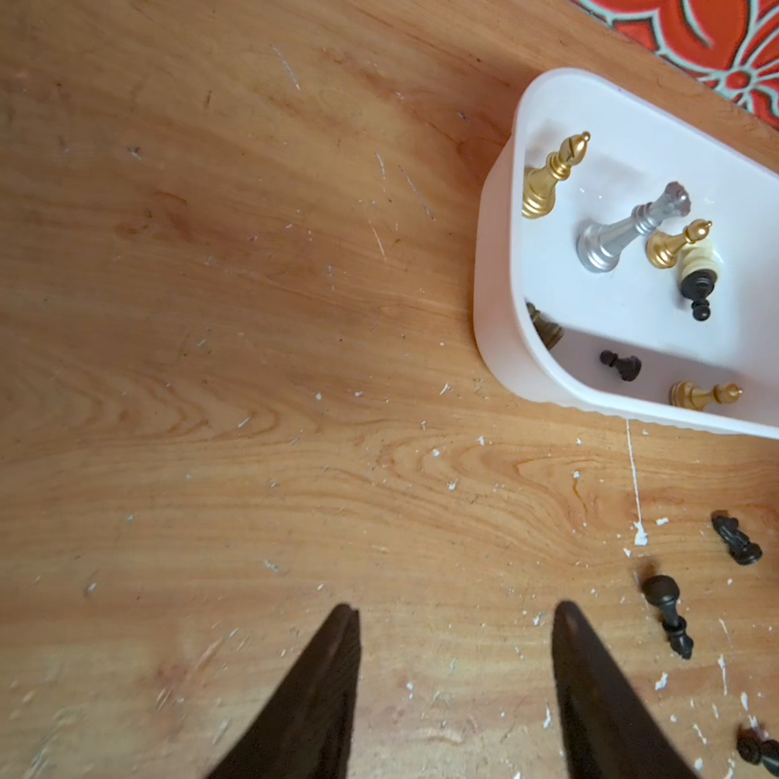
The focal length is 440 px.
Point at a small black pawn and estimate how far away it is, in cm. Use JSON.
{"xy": [660, 588], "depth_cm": 25.1}
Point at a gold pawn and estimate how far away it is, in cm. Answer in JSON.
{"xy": [664, 247], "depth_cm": 30.4}
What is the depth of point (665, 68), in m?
0.370
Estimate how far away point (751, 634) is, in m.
0.289
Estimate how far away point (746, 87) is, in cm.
42.4
